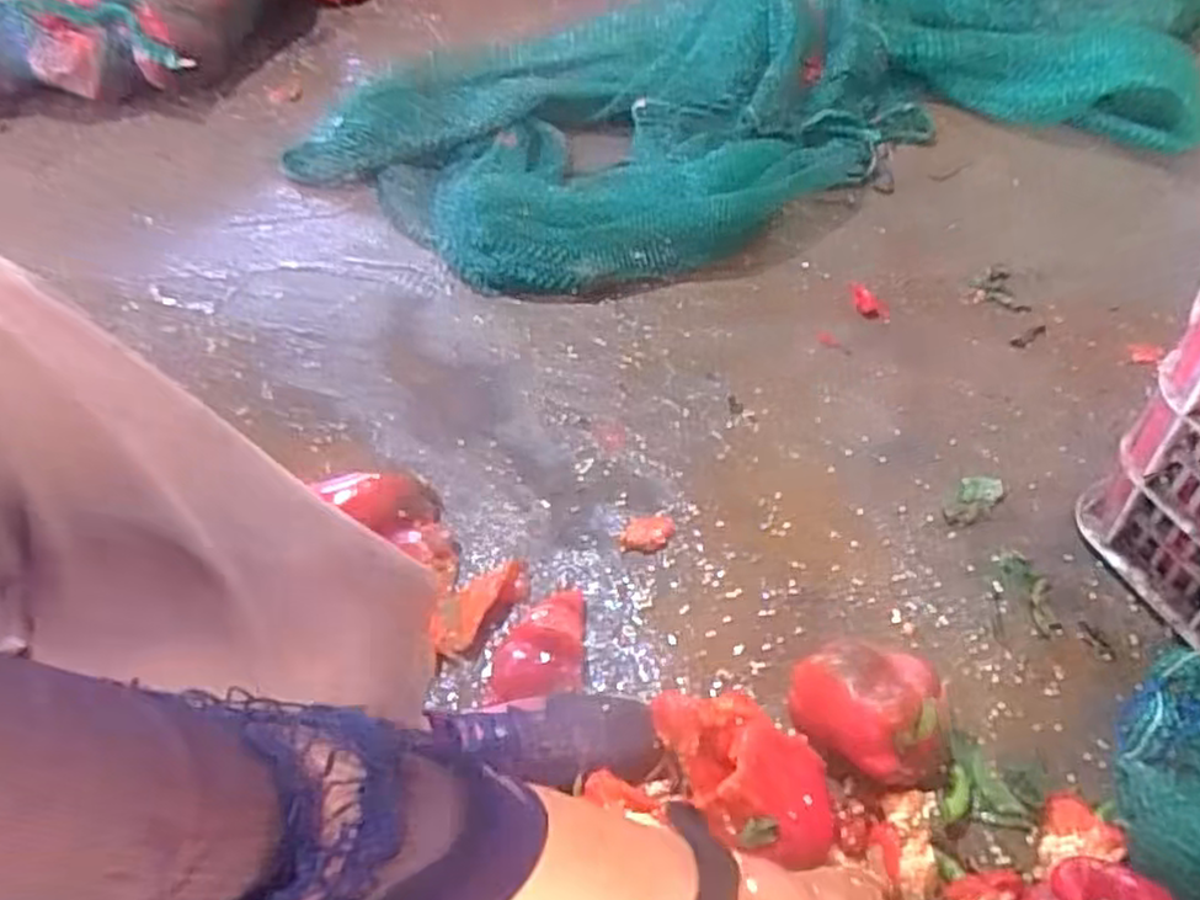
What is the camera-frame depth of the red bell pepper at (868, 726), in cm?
60.4
